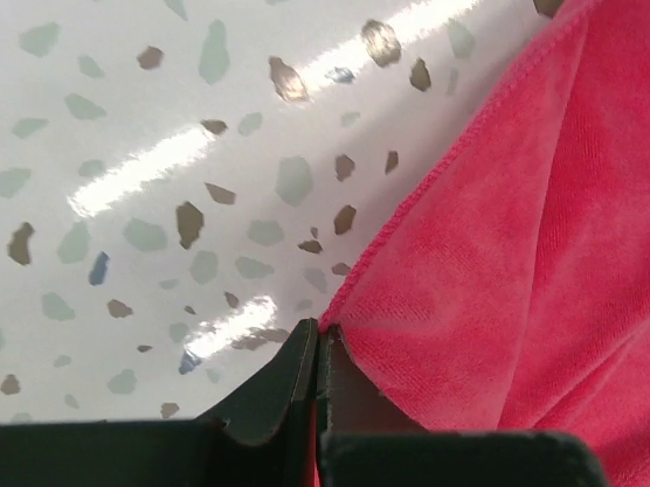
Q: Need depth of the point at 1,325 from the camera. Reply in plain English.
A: 21.1 centimeters or so.
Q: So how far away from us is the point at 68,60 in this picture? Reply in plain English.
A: 18.6 centimeters.
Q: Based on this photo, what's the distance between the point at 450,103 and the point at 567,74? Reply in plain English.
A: I get 4.6 centimeters.
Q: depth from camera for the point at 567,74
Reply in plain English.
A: Looks like 17.6 centimeters.
